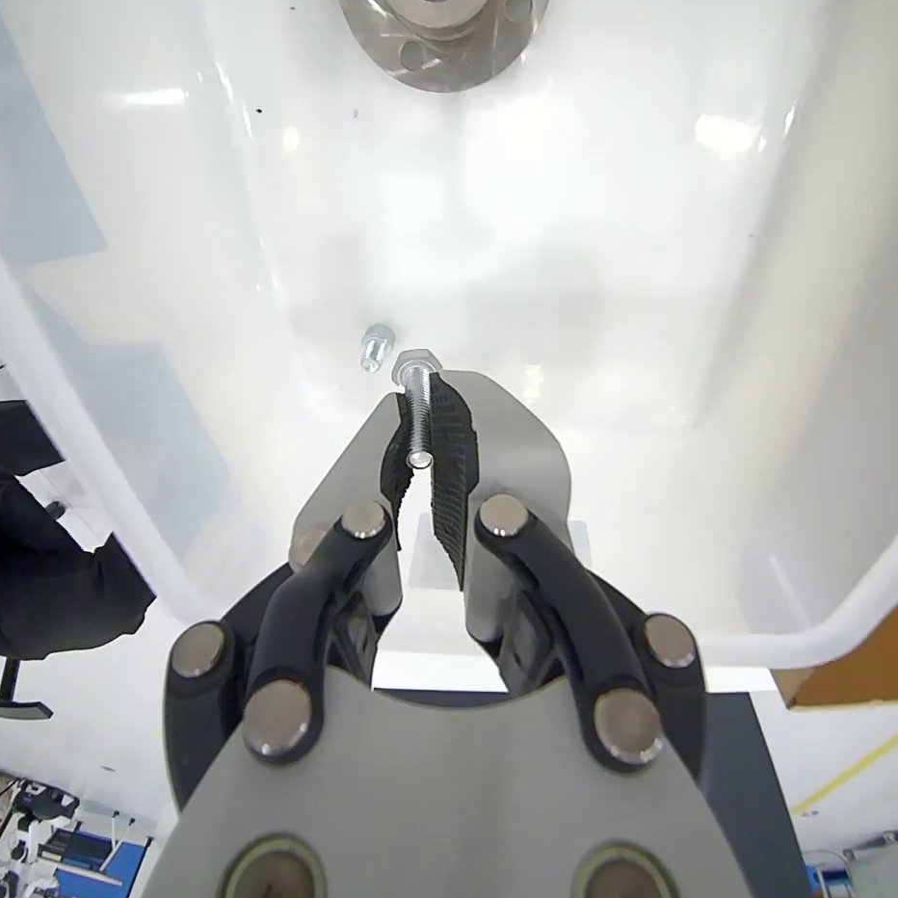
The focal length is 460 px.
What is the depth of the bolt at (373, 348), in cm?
18.8
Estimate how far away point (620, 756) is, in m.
0.052
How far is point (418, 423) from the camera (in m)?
0.128
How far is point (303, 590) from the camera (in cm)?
7.4
